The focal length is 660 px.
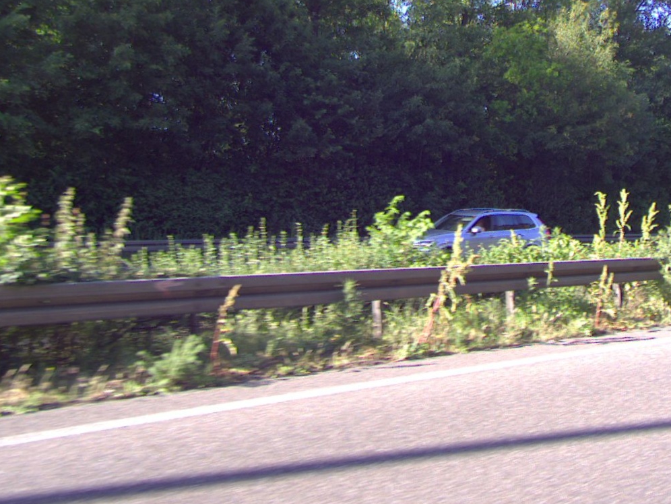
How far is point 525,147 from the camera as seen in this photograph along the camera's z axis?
97.0 ft

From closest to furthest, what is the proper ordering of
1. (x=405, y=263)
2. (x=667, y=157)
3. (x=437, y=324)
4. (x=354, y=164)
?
(x=437, y=324) < (x=405, y=263) < (x=354, y=164) < (x=667, y=157)

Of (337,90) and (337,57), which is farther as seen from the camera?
(337,57)

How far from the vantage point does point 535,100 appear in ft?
96.7

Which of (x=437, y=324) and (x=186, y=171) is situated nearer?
(x=437, y=324)

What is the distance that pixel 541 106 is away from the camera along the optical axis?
33210 mm

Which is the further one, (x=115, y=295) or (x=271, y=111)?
(x=271, y=111)

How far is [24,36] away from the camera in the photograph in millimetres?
22227

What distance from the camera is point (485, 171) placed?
106ft

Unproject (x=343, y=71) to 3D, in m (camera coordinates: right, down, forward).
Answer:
(0.32, -7.02, 26.45)

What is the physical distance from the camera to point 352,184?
26719mm

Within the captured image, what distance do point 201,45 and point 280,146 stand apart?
4994mm

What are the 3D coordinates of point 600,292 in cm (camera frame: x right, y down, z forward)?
(307, 45, 766)

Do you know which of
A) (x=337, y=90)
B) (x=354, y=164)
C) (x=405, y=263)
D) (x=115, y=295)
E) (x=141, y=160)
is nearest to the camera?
(x=115, y=295)

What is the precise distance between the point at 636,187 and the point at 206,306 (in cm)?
3644

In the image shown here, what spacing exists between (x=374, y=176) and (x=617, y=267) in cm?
1900

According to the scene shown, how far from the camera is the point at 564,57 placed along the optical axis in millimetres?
29721

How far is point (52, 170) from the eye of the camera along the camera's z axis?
68.8 feet

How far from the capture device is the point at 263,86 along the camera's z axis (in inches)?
911

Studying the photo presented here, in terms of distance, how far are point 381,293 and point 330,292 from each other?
25.0 inches

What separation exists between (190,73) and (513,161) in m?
16.5

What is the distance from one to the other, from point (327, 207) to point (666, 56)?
30954 mm

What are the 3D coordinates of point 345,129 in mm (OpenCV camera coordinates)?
(427, -4618, 25849)
